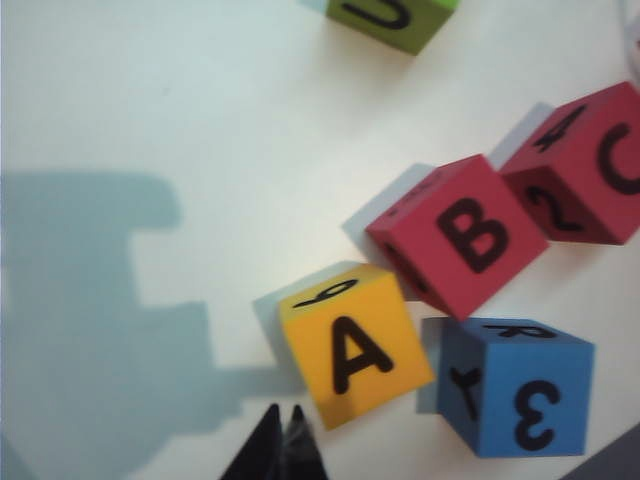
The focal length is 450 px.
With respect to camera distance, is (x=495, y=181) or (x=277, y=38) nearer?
(x=495, y=181)

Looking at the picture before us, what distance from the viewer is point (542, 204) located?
223mm

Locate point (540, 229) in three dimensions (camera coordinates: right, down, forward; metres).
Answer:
(0.114, -0.006, 0.246)

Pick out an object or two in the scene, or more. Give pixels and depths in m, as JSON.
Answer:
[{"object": "blue block", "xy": [515, 400], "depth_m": 0.194}]

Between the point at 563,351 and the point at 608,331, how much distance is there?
81mm

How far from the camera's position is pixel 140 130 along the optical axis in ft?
0.715

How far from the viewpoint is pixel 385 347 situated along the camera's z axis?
0.186 meters

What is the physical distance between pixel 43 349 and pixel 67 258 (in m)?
0.045

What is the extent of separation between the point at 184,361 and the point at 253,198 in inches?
3.45

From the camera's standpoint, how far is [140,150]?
8.60 inches

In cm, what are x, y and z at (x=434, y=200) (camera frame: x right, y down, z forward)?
(4.3, -1.7, 18.6)

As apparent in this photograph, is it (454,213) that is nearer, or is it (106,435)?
(454,213)

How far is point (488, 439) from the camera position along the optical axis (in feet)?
0.636

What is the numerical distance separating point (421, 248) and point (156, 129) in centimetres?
13.7

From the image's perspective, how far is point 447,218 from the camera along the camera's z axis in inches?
7.36

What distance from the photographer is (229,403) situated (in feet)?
0.752

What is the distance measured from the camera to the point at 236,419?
0.755 ft

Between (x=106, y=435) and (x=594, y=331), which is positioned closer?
(x=106, y=435)
